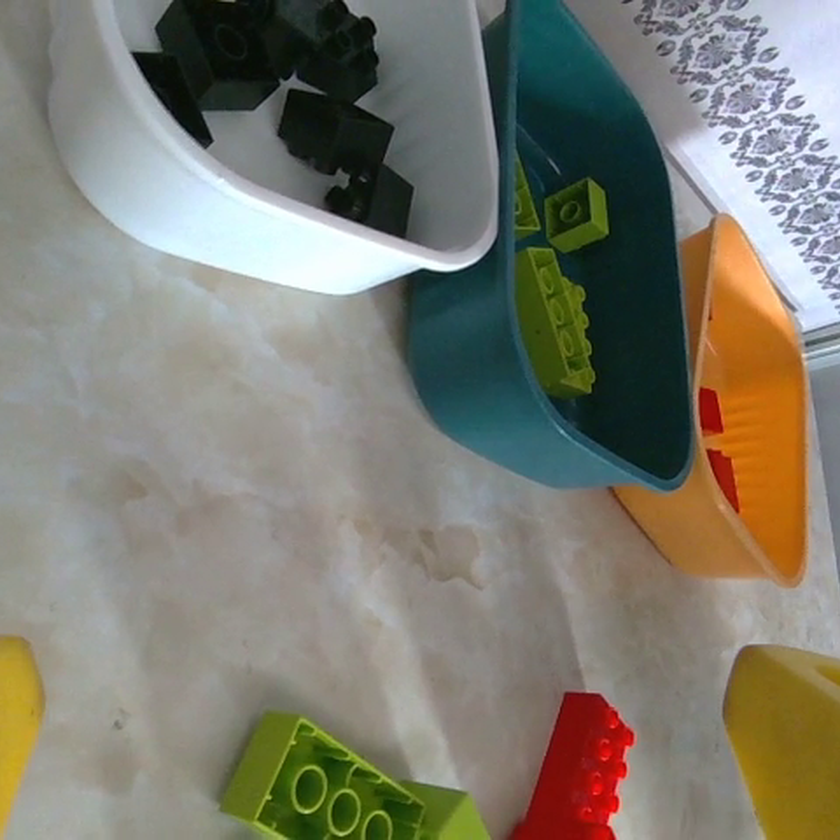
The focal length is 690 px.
1. Which way is the red brick at <578, 770> from the fingertips, left or right, and how far?
Right: 8.8 cm.
2. Which way is the upturned lime brick at <328, 797> from the fingertips, left or right, and how far?
Left: 1.6 cm.
3. In the tool frame, what's the up/down move from the current aim to the red brick at <578, 770>?
Down: 20.0 cm.
4. Give the up/down error between the gripper's forward axis and the upturned lime brick at <328, 797>, measured in the wrist camera view.
Down: 12.2 cm.
